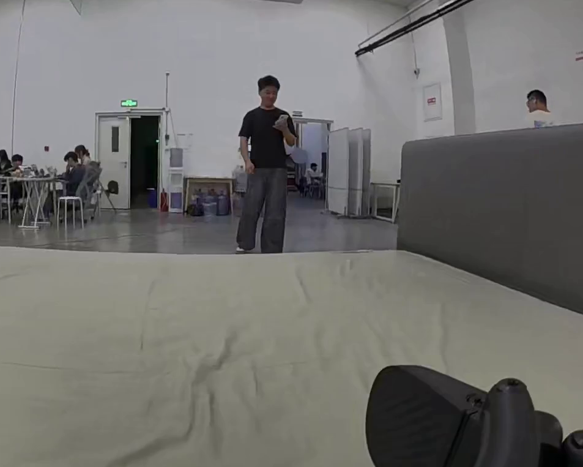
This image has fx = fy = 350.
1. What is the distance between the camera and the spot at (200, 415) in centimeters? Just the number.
43
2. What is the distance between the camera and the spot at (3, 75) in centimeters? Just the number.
517
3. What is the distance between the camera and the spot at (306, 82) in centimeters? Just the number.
772
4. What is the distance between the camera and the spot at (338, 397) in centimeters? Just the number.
51
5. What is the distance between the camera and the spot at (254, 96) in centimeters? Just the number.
734
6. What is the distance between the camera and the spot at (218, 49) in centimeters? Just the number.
687
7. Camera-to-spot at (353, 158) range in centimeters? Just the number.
715
